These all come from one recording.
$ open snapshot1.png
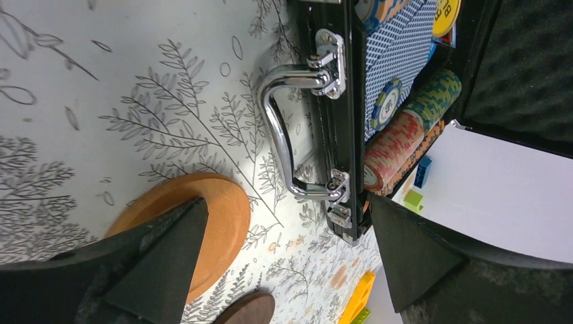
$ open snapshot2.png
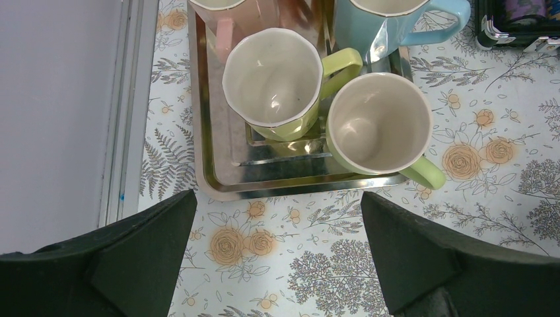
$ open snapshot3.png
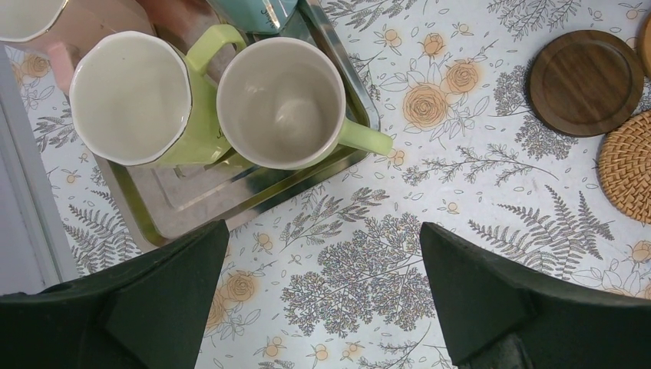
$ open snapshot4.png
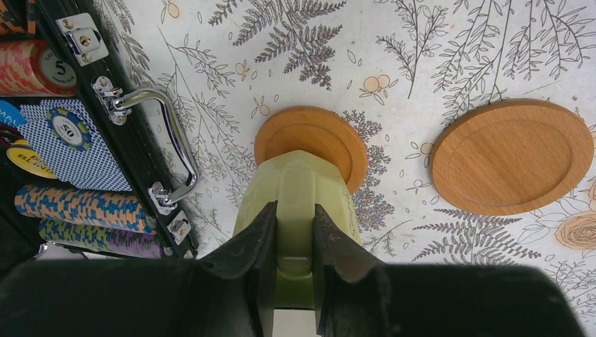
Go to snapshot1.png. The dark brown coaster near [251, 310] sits 25.0 cm from the camera.
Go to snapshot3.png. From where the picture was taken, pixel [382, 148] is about 22.0 cm away.
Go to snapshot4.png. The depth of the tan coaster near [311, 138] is 22.3 cm.
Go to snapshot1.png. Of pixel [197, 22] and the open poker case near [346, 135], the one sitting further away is the open poker case near [346, 135].
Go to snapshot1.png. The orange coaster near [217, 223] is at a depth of 16.7 cm.
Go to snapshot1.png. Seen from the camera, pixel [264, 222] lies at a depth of 21.8 cm.
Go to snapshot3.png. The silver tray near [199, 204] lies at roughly 31.7 cm from the camera.
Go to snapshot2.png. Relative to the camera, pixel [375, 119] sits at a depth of 31.3 cm.
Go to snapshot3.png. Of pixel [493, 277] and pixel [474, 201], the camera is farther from pixel [474, 201].
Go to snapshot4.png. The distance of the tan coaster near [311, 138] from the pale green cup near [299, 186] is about 8.7 cm.
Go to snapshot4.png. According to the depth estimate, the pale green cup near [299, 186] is 14.2 cm from the camera.
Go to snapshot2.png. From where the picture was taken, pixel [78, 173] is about 37.9 cm away.
